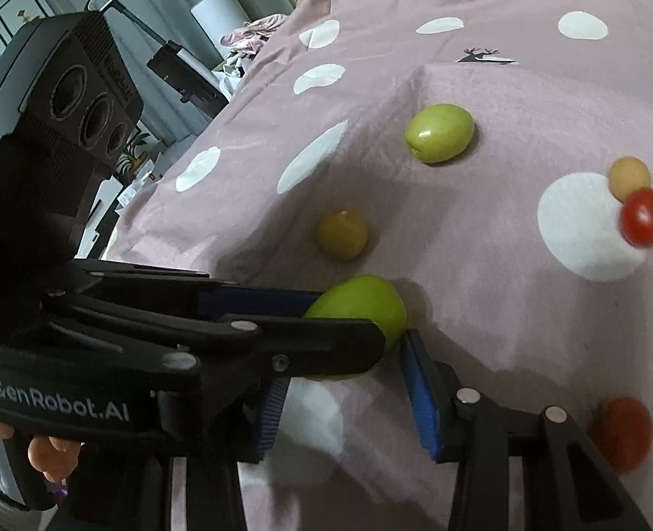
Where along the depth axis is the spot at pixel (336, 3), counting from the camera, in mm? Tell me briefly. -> Around 382 mm.
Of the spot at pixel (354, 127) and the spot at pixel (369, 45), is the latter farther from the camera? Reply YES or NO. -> YES.
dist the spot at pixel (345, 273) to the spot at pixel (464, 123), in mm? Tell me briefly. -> I get 113 mm.
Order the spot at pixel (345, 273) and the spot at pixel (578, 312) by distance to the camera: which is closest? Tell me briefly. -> The spot at pixel (578, 312) is closer.
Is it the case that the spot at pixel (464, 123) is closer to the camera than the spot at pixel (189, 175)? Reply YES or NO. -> YES.
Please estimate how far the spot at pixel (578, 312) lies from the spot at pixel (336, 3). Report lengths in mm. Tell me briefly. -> Roughly 563 mm.
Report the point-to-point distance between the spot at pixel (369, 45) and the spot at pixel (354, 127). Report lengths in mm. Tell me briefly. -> That's roughly 266 mm.
